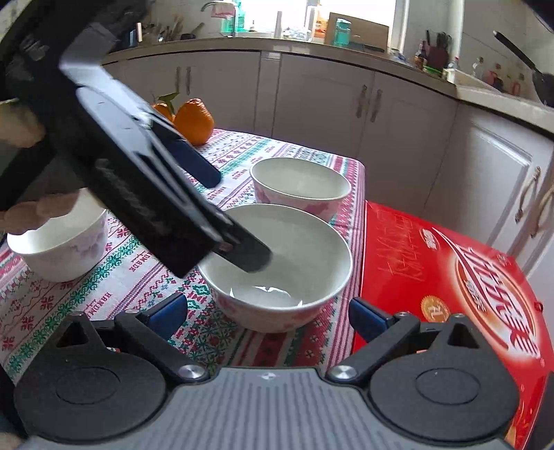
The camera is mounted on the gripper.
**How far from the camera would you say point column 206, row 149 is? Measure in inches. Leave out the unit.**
17.8

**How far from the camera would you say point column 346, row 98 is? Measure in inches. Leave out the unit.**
34.8

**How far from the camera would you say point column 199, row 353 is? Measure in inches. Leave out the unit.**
6.2

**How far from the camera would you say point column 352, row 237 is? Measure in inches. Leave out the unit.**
11.2

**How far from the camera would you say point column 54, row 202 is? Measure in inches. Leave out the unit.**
4.2

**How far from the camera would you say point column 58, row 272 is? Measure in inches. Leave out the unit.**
6.2

